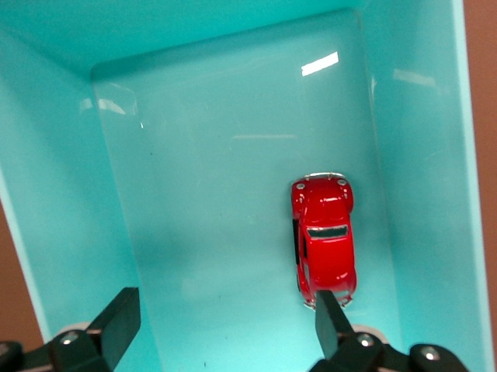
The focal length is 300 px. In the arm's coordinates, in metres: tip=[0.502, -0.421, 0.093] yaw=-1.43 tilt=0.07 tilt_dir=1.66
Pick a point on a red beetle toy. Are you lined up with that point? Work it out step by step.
Red beetle toy: pixel (321, 195)
Going straight down, the gripper lands at: (244, 242)
Gap right in the image ≈ 0.061 m
Gap up in the image ≈ 0.045 m
Image right, in the arm's axes = (cos(yaw), sin(yaw)) = (cos(-1.43), sin(-1.43)) = (0.140, -0.990)
Image up, in the arm's axes = (-sin(yaw), cos(yaw)) = (0.990, 0.140)
Move = gap right × image right + gap up × image up = 0.061 × (0.140, -0.990) + 0.045 × (0.990, 0.140) = (0.053, -0.054) m
Goal = tip + move = (0.502, -0.421) + (0.053, -0.054) = (0.555, -0.475) m
Length of the move = √(0.053² + (-0.054)²) = 0.076 m
Lined up (within 0.02 m)? 0.076 ≥ 0.02, so no
